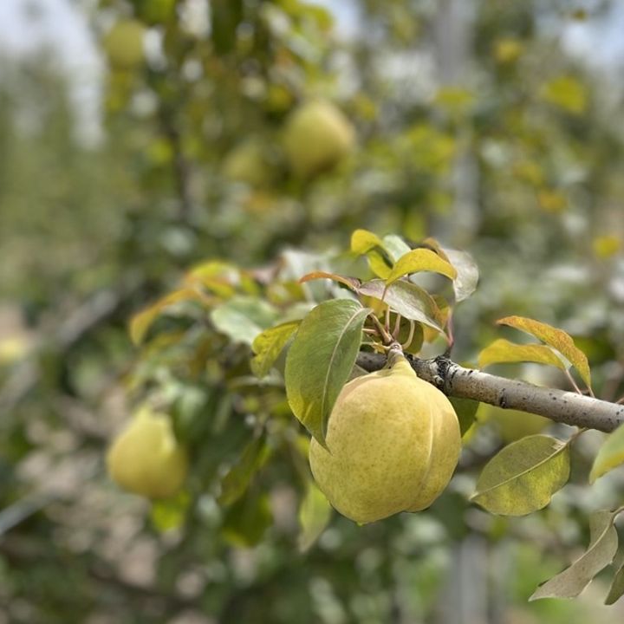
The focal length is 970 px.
[INFO] the yellow pear near [386, 445] to the gray tree branch near [576, 413] dist (m): 0.092
[INFO] direct distance the surface at [344, 450]–the surface at [317, 392] (m): 0.039
[INFO] camera depth of the yellow pear near [386, 445] (m): 0.475
